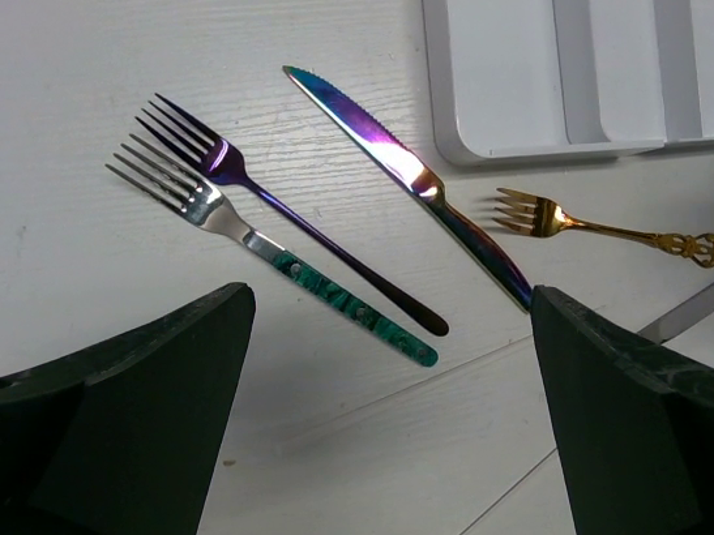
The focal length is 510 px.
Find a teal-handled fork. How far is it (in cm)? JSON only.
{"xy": [187, 192], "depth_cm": 28.5}
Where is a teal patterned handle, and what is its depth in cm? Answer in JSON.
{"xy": [289, 264], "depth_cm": 29.2}
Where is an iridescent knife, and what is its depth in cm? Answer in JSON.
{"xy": [398, 162], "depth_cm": 31.5}
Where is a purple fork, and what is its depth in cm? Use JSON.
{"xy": [201, 149], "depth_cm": 28.6}
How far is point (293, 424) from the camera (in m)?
0.302
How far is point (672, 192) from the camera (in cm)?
36.7
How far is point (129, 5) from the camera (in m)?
0.278
